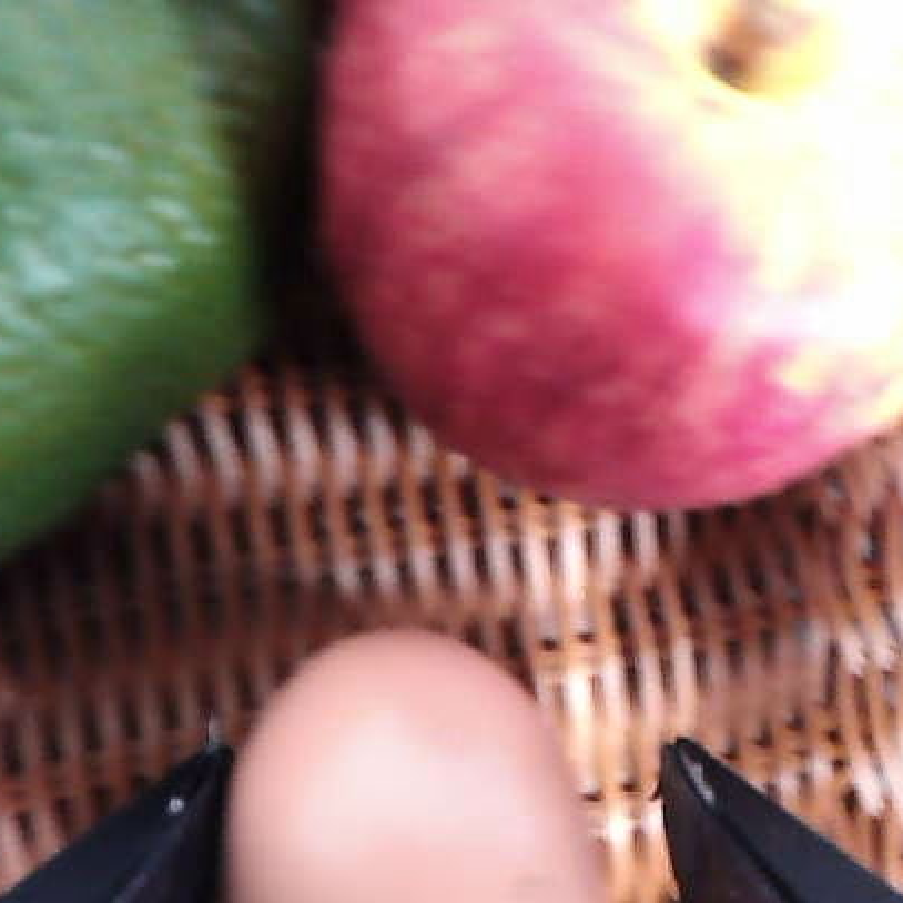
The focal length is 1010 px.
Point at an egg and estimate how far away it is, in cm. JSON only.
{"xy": [413, 855], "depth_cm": 10.1}
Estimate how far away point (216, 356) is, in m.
0.11
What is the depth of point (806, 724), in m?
0.15
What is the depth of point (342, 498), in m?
0.14
